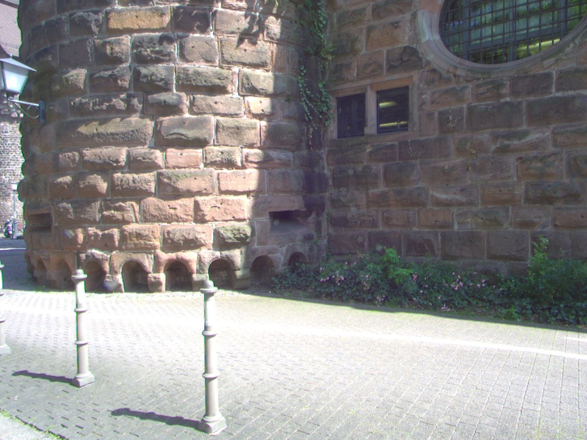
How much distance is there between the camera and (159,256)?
6.90 m

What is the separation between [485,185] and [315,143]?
10.2ft

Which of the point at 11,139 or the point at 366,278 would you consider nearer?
the point at 366,278

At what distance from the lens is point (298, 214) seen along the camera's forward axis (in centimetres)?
807

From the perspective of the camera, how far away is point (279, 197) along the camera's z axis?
24.4 ft

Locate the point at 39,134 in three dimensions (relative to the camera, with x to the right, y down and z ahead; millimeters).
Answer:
(-4505, -1459, 7614)

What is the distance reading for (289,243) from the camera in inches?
297

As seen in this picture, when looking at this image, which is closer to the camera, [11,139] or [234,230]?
[234,230]

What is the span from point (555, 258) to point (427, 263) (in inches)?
72.7

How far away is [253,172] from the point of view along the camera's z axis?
281 inches

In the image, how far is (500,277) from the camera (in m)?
6.27

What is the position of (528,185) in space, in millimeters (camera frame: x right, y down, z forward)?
(3624, -514, 6125)

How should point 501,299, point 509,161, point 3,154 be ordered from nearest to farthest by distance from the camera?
point 501,299, point 509,161, point 3,154

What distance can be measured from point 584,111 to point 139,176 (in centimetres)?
685

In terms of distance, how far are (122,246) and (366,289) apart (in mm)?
4053

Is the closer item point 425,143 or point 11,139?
point 425,143

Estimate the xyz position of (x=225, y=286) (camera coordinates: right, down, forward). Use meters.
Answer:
(-1.21, 1.14, 7.44)

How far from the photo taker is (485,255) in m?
6.50

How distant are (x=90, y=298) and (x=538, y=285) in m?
6.54

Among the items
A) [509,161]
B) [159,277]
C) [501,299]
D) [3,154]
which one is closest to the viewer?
[501,299]

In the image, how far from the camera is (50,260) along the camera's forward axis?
7.61 meters

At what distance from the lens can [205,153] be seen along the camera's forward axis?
6973mm

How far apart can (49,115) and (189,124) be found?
8.42 feet
